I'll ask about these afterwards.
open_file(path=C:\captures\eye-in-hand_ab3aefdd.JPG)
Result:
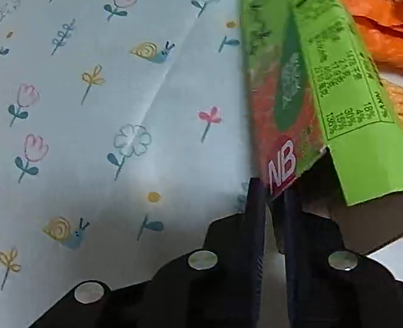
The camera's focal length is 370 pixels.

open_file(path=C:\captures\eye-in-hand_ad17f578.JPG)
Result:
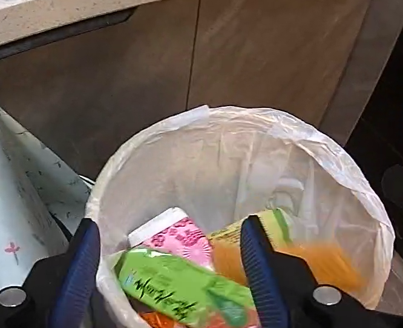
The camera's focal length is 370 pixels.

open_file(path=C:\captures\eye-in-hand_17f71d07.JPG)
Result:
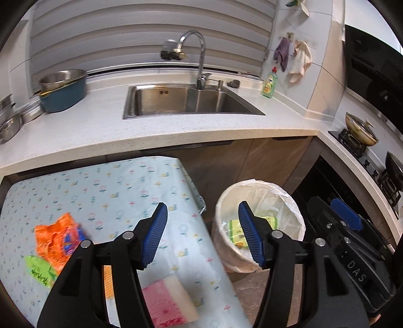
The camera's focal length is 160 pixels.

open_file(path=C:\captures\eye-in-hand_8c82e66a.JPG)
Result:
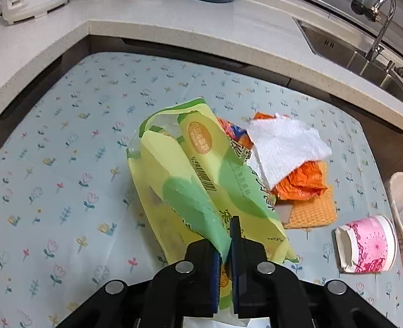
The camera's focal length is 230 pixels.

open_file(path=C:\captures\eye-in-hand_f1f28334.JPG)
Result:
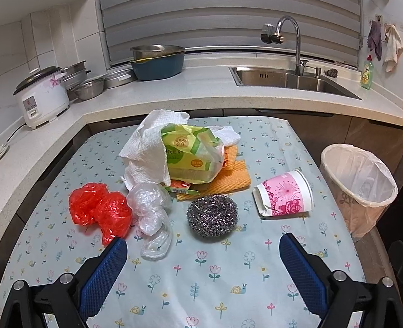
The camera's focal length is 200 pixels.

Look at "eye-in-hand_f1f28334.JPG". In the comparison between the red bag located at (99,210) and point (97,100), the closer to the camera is the red bag located at (99,210).
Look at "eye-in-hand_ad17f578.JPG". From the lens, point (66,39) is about 0.38 m away.
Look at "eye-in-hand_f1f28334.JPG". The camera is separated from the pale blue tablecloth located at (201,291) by 0.21 m.
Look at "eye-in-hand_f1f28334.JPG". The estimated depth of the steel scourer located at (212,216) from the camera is 0.26 m.
